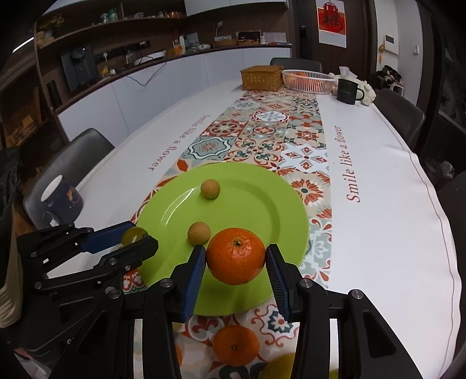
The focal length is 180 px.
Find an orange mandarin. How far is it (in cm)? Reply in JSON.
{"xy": [236, 255], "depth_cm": 10.9}
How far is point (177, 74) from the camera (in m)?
1.19
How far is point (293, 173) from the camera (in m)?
0.28
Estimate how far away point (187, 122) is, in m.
0.49
